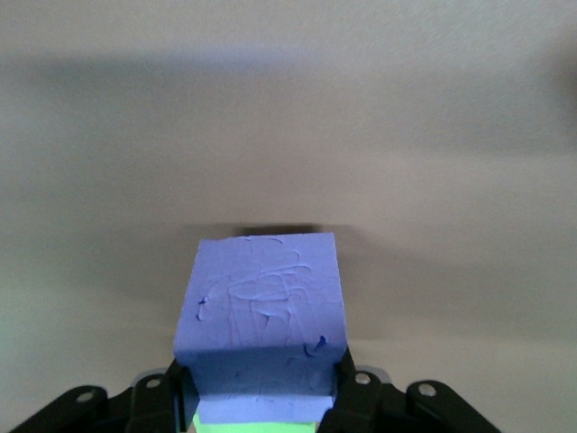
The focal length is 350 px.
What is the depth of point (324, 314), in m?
0.128
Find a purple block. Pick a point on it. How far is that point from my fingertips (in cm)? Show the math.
Where the fingertips would meet: pixel (267, 345), depth ≈ 16.4 cm
Purple block: pixel (261, 337), depth ≈ 12.2 cm
Ahead = object depth - fingertip depth = 12.2 - 16.4 = -4.2 cm
Right of the fingertips ≈ 0.1 cm
Down from the fingertips ≈ -1.8 cm
Total distance = √(ahead² + right² + down²) = √((-4.2)² + 0.1² + (-1.8)²) = 4.6 cm
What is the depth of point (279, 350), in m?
0.121
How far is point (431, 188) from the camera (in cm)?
16.6
